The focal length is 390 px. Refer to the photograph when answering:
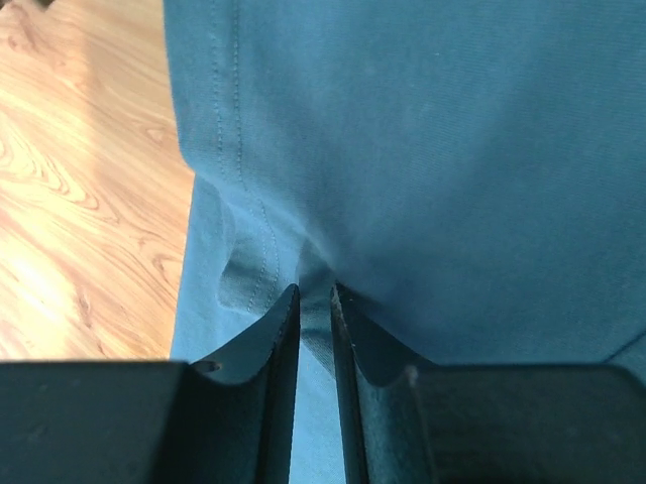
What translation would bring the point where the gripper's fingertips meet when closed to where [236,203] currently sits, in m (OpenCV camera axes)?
(-0.031, -0.035, 0.003)

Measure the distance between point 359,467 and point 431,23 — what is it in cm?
10.4

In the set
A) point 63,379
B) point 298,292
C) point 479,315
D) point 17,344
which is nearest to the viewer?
point 63,379

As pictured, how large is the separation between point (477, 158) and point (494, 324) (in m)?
0.051

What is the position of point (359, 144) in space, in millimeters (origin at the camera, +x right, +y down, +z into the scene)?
(13, -29, 120)

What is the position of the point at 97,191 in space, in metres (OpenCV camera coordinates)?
(-0.125, -0.028, 0.219)

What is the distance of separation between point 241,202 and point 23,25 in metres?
0.165

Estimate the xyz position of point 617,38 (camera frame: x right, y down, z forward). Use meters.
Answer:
(0.064, -0.043, 0.083)

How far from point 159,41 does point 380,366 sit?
153 millimetres

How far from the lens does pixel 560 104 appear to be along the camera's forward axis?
91mm

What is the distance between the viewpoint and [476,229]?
0.362 feet

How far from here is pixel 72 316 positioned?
0.296 m

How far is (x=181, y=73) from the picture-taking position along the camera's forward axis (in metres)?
0.137

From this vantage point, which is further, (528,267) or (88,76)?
(88,76)

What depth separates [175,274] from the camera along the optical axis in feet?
0.677

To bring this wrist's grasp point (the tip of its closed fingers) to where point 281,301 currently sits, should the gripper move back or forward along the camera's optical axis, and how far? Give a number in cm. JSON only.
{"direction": "back", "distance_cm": 2.8}

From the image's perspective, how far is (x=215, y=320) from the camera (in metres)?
0.195

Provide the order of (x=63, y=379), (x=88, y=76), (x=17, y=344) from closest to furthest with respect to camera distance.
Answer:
(x=63, y=379) → (x=88, y=76) → (x=17, y=344)

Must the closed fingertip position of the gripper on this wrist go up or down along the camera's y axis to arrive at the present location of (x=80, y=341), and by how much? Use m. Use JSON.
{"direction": "down", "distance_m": 0.059}

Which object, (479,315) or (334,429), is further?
(334,429)

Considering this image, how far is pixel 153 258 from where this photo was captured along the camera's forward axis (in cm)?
21.1

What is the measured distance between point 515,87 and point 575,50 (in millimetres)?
14

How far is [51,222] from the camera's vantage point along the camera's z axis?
0.854 ft

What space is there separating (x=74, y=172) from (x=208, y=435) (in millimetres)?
234

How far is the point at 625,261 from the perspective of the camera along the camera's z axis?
9.4cm

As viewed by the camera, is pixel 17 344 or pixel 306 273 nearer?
pixel 306 273

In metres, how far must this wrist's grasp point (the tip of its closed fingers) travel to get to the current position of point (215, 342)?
0.080
